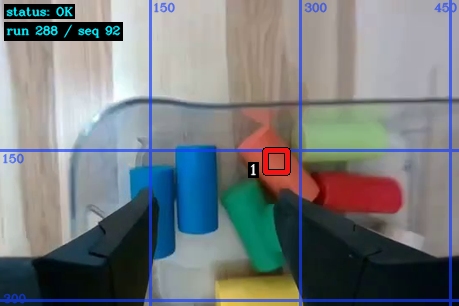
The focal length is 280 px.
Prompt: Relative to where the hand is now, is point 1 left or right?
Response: right

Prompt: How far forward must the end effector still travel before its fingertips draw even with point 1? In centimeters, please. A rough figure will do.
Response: 8 cm

